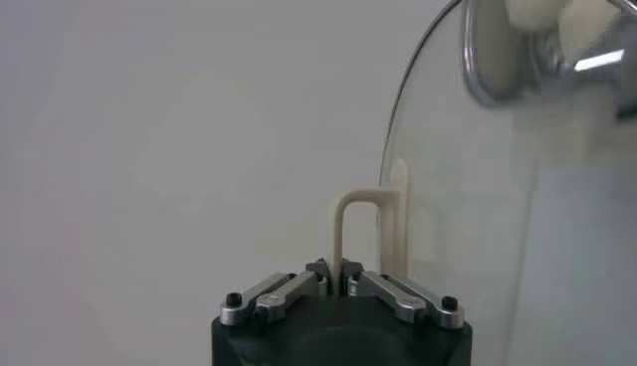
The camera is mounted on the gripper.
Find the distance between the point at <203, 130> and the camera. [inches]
Around 22.7 inches.
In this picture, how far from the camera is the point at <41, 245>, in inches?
Around 24.4 inches.
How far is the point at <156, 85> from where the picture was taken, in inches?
Around 22.8 inches.
